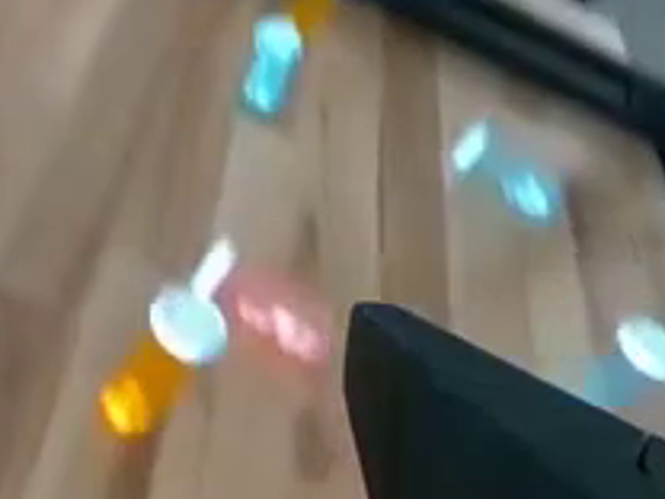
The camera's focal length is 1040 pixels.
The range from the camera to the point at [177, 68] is 23 in.
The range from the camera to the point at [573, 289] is 25 in.
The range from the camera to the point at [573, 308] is 25 in.
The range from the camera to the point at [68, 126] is 19 in.
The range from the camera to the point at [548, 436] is 3 in.
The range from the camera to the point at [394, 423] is 4 in.
